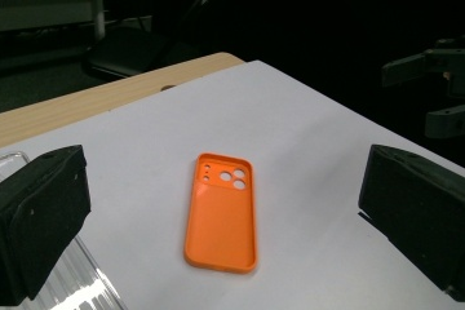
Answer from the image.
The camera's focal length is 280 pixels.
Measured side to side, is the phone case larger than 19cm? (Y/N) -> N
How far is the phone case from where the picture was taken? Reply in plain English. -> Close to 32.8cm.
